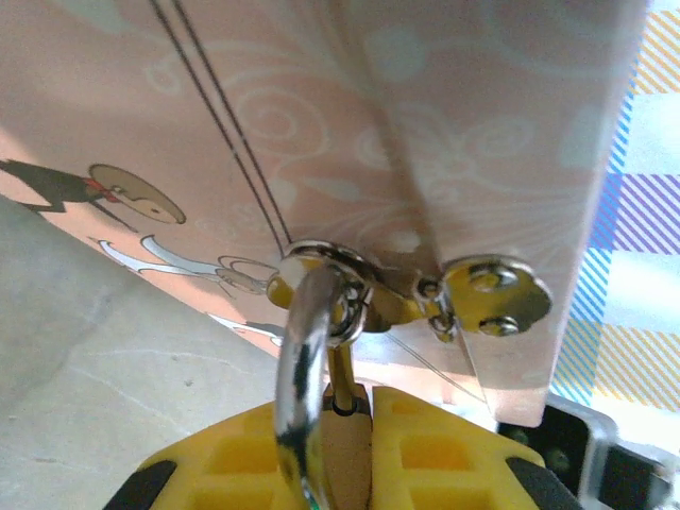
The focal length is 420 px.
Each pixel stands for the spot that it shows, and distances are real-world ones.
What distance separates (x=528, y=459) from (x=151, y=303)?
0.098 m

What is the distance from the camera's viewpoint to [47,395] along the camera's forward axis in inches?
3.69

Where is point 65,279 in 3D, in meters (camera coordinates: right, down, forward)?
(-0.061, 0.005, 0.094)

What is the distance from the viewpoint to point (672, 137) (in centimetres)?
45.3

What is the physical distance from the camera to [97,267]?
10.0 centimetres

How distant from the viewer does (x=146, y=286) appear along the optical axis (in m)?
0.113

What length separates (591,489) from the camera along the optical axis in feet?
0.533

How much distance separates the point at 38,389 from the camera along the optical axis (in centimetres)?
9.2

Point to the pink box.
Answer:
[446,117]

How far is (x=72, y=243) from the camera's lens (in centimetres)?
9.5

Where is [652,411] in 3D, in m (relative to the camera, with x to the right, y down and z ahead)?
(0.365, 0.178, 0.472)

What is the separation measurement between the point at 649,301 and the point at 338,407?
1.744 ft

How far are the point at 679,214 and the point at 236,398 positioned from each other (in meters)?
0.521

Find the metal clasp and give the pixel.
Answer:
(494, 292)

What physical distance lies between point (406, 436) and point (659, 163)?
1.772 feet

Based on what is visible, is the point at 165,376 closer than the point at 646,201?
Yes

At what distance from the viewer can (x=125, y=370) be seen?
111 millimetres

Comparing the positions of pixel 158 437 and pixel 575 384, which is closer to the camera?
pixel 158 437

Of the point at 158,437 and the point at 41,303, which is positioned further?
the point at 158,437

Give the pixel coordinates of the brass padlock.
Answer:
(345, 440)
